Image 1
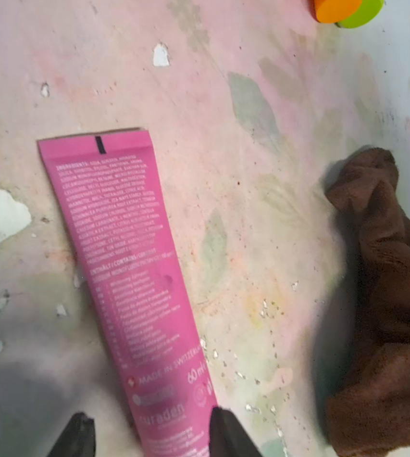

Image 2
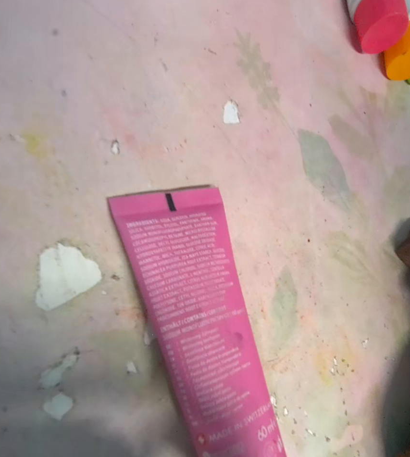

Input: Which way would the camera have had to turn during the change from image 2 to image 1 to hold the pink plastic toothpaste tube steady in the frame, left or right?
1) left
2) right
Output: 1)
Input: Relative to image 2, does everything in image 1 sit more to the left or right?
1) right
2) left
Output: 2)
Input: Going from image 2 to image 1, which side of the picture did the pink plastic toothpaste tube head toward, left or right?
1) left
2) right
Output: 1)
